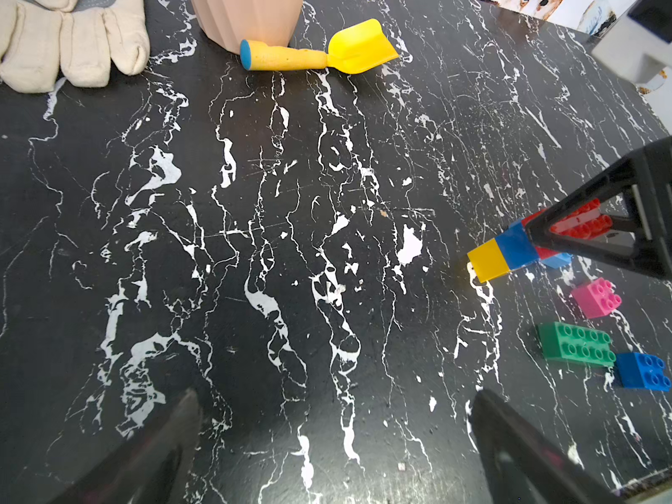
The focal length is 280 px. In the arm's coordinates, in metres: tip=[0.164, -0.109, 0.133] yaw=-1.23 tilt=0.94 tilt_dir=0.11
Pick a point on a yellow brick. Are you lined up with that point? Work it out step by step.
Yellow brick: at (487, 259)
Going straight down, the gripper lands at: (286, 395)
Gap right in the picture: about 0.181 m
Gap up in the picture: about 0.109 m
Picture right, in the arm's axes = (cos(yaw), sin(yaw)) = (cos(-1.23), sin(-1.23)) = (0.334, -0.942)
Picture up, in the arm's axes = (-sin(yaw), cos(yaw)) = (0.942, 0.334)
Move = gap right * picture right + gap up * picture up = 0.181 * (0.334, -0.942) + 0.109 * (0.942, 0.334) = (0.163, -0.134) m
Goal = tip + move = (0.164, -0.109) + (0.163, -0.134) = (0.327, -0.243) m
Distance to move = sqrt(0.163^2 + (-0.134)^2) = 0.211 m
Lined up (within 0.02 m)? 0.211 >= 0.02, so no
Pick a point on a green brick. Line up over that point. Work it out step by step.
Green brick: at (571, 343)
Going straight down, the gripper lands at: (286, 395)
Gap right in the picture: about 0.266 m
Gap up in the picture: about 0.039 m
Picture right, in the arm's axes = (cos(yaw), sin(yaw)) = (cos(-1.23), sin(-1.23)) = (0.334, -0.942)
Picture up, in the arm's axes = (-sin(yaw), cos(yaw)) = (0.942, 0.334)
Move = gap right * picture right + gap up * picture up = 0.266 * (0.334, -0.942) + 0.039 * (0.942, 0.334) = (0.126, -0.238) m
Goal = tip + move = (0.164, -0.109) + (0.126, -0.238) = (0.290, -0.347) m
Distance to move = sqrt(0.126^2 + (-0.238)^2) = 0.269 m
Lined up already (within 0.02 m)? 0.269 >= 0.02, so no
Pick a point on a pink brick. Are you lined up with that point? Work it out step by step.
Pink brick: at (594, 296)
Going straight down, the gripper lands at: (286, 395)
Gap right in the picture: about 0.319 m
Gap up in the picture: about 0.085 m
Picture right, in the arm's axes = (cos(yaw), sin(yaw)) = (cos(-1.23), sin(-1.23)) = (0.334, -0.942)
Picture up, in the arm's axes = (-sin(yaw), cos(yaw)) = (0.942, 0.334)
Move = gap right * picture right + gap up * picture up = 0.319 * (0.334, -0.942) + 0.085 * (0.942, 0.334) = (0.187, -0.272) m
Goal = tip + move = (0.164, -0.109) + (0.187, -0.272) = (0.351, -0.381) m
Distance to move = sqrt(0.187^2 + (-0.272)^2) = 0.330 m
Lined up (within 0.02 m)? 0.330 >= 0.02, so no
